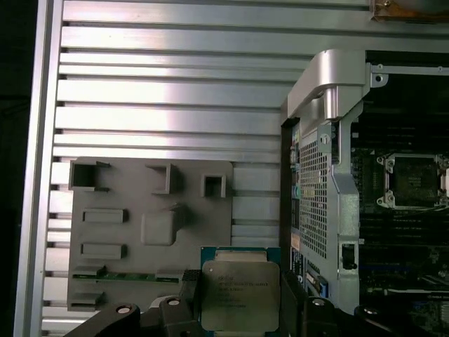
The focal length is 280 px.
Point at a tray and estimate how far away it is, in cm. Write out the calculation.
Pixel: (126, 192)
Edges: (70, 233), (231, 237)
Span in the image = sqrt((231 - 70)**2 + (237 - 233)**2) = 161 px
Physical span ~ 22.0 cm
Depth = focal length * physical span / span in the image = 280 * 22.0 / 161 = 38.3 cm
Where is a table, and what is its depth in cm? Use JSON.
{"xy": [168, 91], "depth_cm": 39.8}
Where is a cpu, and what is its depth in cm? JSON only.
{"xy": [239, 294], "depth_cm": 15.0}
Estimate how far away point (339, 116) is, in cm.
22.7
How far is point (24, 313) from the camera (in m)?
0.378
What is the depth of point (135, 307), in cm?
10.5
